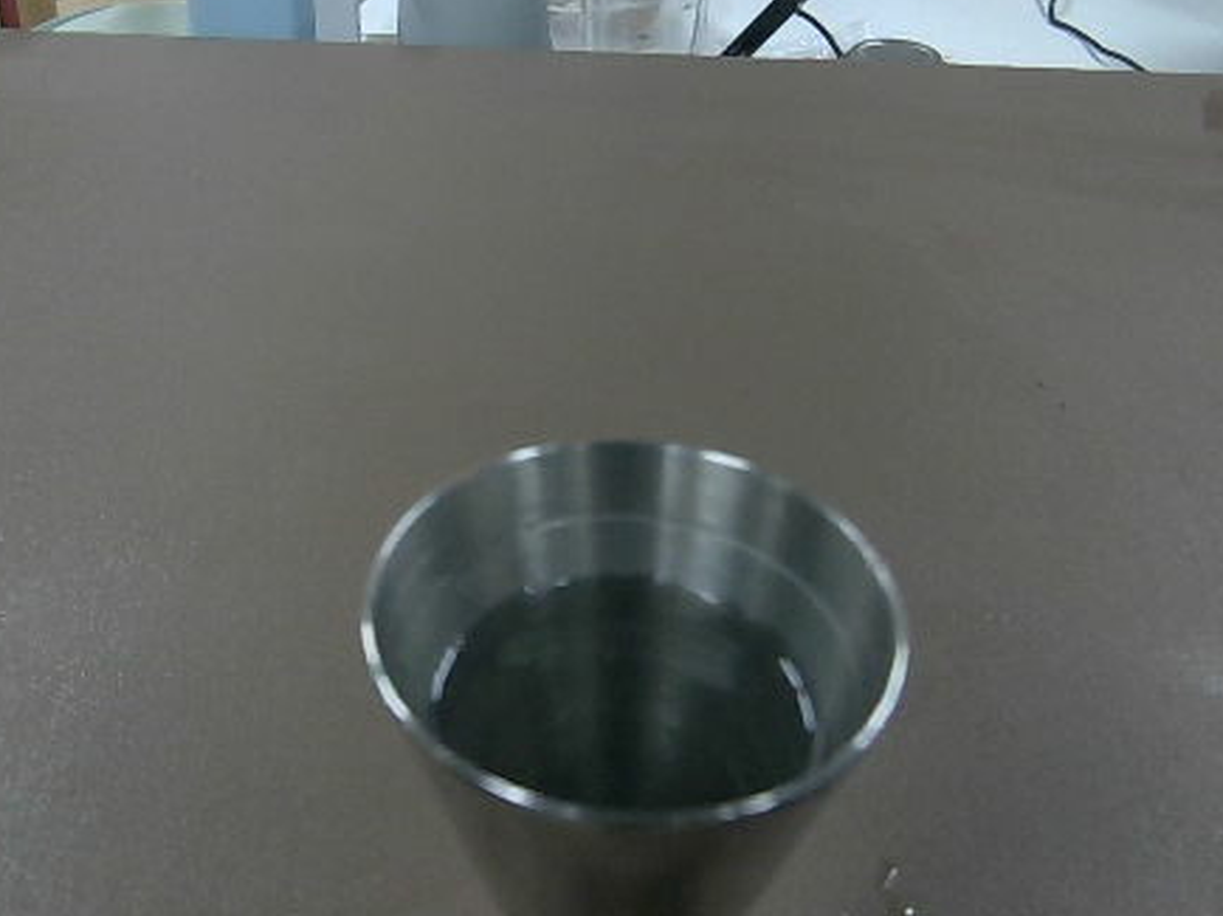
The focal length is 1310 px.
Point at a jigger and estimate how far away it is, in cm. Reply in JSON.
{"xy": [635, 649], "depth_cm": 13.5}
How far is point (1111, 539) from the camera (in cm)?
29.1
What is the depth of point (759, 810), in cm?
9.8
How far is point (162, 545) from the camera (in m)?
0.293
